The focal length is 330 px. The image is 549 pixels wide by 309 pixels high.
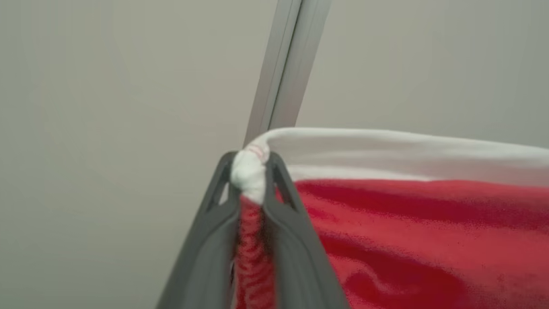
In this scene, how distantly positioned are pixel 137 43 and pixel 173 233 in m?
0.274

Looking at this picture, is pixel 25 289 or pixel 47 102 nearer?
pixel 47 102

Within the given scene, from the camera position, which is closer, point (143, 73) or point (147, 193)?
point (143, 73)

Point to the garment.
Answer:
(476,256)

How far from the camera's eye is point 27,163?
41.4 cm

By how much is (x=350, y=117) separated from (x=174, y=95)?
0.821 feet

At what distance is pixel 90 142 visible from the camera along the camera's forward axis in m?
0.422

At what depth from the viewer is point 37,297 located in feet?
1.573

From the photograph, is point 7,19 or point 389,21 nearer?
point 7,19

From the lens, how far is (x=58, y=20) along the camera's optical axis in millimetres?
369

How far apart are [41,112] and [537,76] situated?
73.0 centimetres

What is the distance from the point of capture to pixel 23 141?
1.324 feet

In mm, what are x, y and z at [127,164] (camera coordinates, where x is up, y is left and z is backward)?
(-15, 202, -441)

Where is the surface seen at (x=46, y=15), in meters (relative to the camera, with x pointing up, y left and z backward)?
(0.165, 0.271, -0.365)

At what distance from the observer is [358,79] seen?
0.469m

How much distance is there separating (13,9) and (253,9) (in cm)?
28.6

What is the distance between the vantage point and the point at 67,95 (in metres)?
0.398

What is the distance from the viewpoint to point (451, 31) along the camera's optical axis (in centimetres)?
47.3
